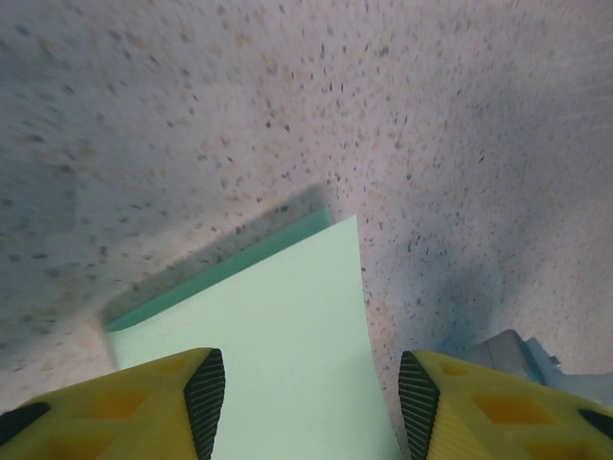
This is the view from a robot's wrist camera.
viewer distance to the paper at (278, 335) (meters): 0.148
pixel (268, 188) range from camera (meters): 0.141
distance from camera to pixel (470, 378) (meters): 0.073
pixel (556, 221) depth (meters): 0.315
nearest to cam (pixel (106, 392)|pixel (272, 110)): pixel (106, 392)
